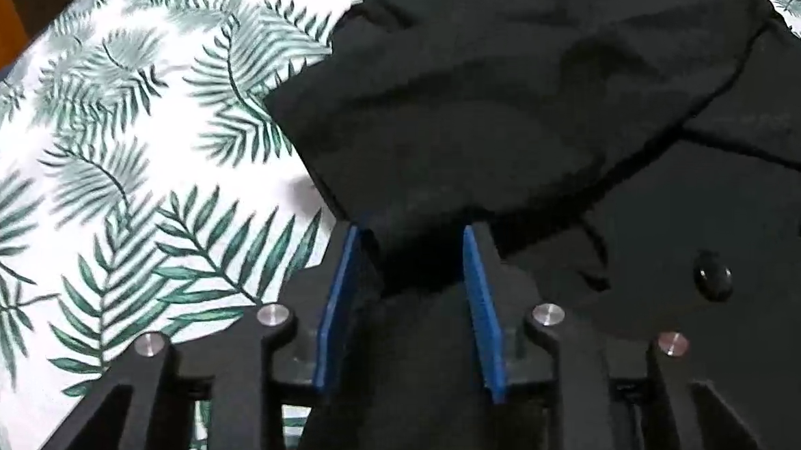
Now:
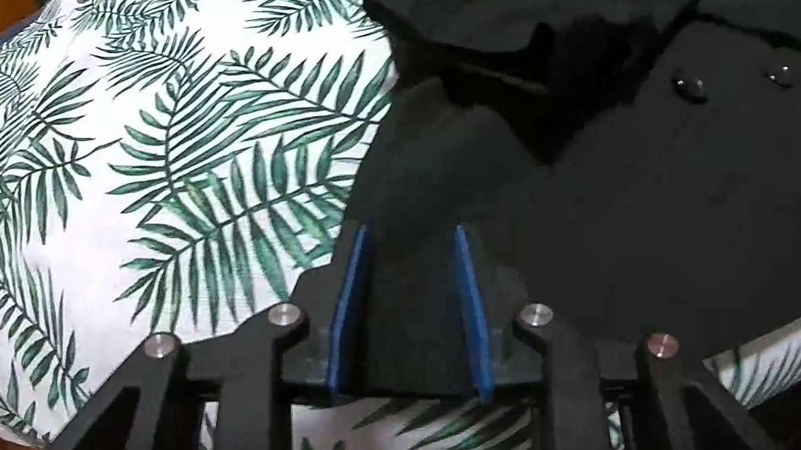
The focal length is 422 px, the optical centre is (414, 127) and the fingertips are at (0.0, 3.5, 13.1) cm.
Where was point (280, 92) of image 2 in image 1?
[215, 277]
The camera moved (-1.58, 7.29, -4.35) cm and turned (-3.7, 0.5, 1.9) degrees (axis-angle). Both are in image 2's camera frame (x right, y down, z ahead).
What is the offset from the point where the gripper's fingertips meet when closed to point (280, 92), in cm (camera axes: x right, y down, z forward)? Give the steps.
Same point in image 1: (215, 277)
Lens distortion: too large to triangulate
Depth ≈ 20.6 cm
Right of the camera ≈ -6.8 cm
Down from the camera ≈ -1.8 cm
From the fingertips = (right, down, depth) − fingertips = (-6.8, -1.8, 20.6) − (0.0, 3.5, 13.1) = (-6.8, -5.3, 7.5) cm
Between the fingers? no
